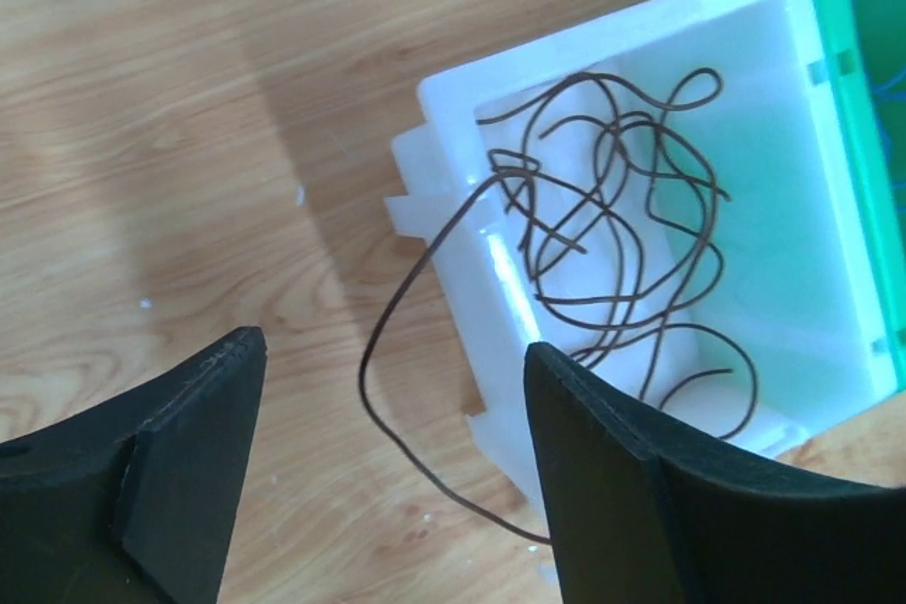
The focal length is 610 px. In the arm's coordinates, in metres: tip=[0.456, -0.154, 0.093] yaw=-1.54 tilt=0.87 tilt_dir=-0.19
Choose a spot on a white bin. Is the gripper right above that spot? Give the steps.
White bin: pixel (633, 40)
Spot straight below the gripper: (341, 315)
Offset right in the picture: about 0.061 m
Offset up in the picture: about 0.080 m
Picture right, in the arm's axes = (cos(yaw), sin(yaw)) = (cos(-1.54), sin(-1.54)) = (0.031, -1.000)
Picture up, in the arm's axes = (-sin(yaw), cos(yaw)) = (1.000, 0.031)
Move = offset right * picture right + offset up * picture up = 0.061 * (0.031, -1.000) + 0.080 * (1.000, 0.031) = (0.082, -0.059) m
New position = tip + move = (0.456, -0.154) + (0.082, -0.059) = (0.538, -0.213) m
Distance to move = sqrt(0.082^2 + (-0.059)^2) = 0.101 m
Lined up (within 0.02 m)? 0.101 >= 0.02, so no
